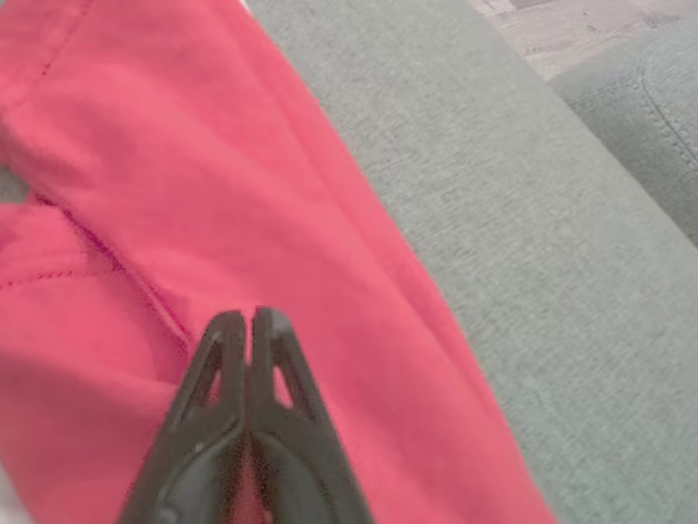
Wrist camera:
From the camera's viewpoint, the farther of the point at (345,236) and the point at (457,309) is the point at (457,309).
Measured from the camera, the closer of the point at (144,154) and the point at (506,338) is the point at (144,154).
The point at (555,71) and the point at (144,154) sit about 1025 millimeters from each other.
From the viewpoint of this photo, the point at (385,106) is 221 millimeters away.
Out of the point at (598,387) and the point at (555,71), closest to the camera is the point at (598,387).
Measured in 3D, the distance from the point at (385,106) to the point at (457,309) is 79 millimeters.
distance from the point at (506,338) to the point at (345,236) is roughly 65 millimeters
